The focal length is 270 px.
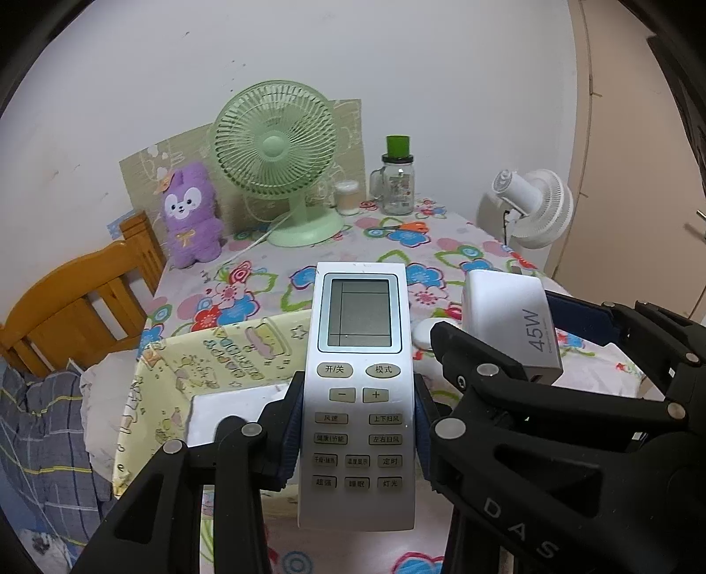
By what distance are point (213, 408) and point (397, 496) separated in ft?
0.814

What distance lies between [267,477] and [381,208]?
2.169ft

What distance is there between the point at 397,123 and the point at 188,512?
2.570 ft

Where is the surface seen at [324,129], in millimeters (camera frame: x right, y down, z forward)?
(-50, -289, 367)

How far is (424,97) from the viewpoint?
1.824 feet

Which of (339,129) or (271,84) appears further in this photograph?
(339,129)

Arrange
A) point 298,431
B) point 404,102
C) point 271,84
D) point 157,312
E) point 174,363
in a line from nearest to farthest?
1. point 298,431
2. point 174,363
3. point 271,84
4. point 157,312
5. point 404,102

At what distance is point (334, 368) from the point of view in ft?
0.349

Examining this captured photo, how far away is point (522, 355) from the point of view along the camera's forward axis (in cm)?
9.7

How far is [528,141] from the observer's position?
0.744 metres

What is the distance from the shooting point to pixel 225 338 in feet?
0.743

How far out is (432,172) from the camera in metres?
0.717

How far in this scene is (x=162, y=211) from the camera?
45.7 centimetres

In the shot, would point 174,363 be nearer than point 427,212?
Yes

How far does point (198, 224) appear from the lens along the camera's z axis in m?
0.472

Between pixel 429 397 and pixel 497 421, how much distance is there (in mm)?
34

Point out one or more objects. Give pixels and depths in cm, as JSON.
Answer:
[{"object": "yellow patterned fabric box", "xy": [177, 380], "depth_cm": 23.7}, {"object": "silver remote control", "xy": [358, 389], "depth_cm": 10.2}]

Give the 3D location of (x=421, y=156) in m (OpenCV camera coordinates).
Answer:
(0.187, -0.433, 0.673)
